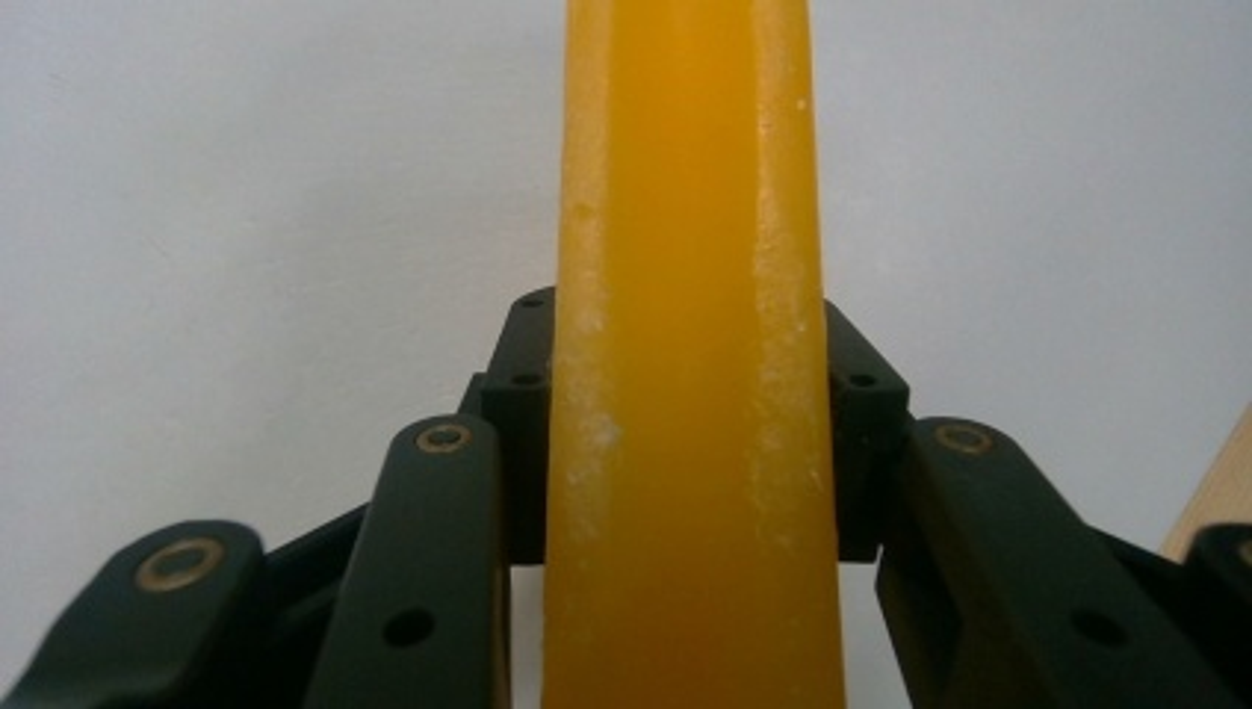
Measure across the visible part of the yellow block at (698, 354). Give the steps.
Real span ≈ 3.0 cm
Edge pixels: (556, 354), (822, 354)
Span in the image = 822 − 556 = 266 px
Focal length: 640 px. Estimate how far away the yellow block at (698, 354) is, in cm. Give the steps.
Depth = focal length × real span / span in the image = 640 × 3.0 / 266 = 7.2 cm
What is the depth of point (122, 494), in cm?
12.9
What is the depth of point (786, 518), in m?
0.067
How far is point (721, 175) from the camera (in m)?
0.075
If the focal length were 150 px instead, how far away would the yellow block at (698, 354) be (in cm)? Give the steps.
Depth = focal length × real span / span in the image = 150 × 3.0 / 266 = 1.7 cm
